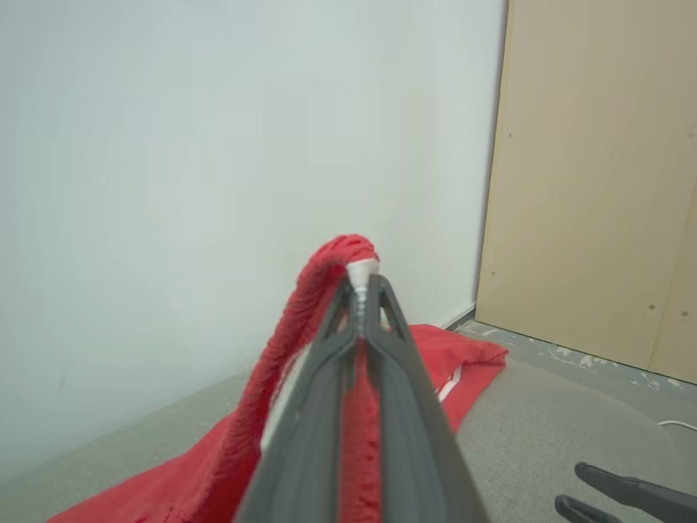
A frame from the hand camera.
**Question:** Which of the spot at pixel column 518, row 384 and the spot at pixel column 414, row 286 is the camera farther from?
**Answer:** The spot at pixel column 414, row 286

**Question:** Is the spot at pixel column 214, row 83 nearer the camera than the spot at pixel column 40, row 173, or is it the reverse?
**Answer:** The spot at pixel column 40, row 173

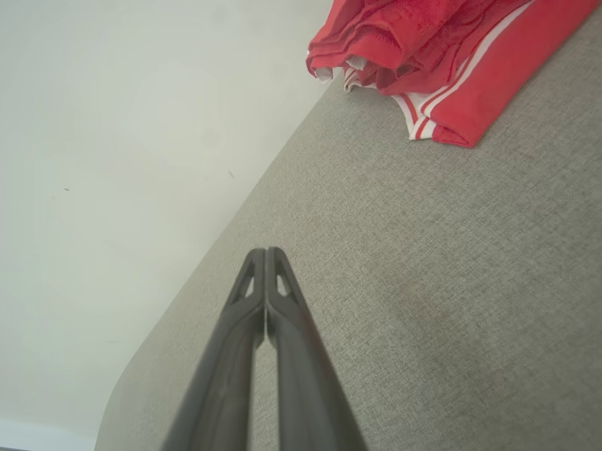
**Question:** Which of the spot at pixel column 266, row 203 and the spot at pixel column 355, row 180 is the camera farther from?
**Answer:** The spot at pixel column 266, row 203

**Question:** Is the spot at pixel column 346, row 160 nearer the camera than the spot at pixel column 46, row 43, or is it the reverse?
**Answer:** The spot at pixel column 346, row 160

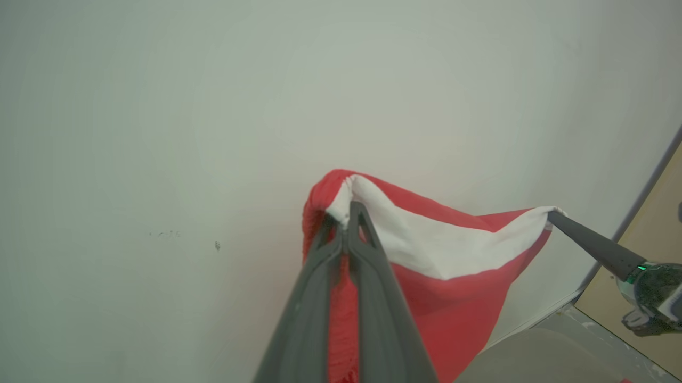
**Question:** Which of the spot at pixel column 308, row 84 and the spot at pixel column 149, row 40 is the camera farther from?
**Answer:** The spot at pixel column 308, row 84

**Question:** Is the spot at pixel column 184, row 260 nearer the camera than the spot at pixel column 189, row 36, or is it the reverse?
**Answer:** The spot at pixel column 189, row 36

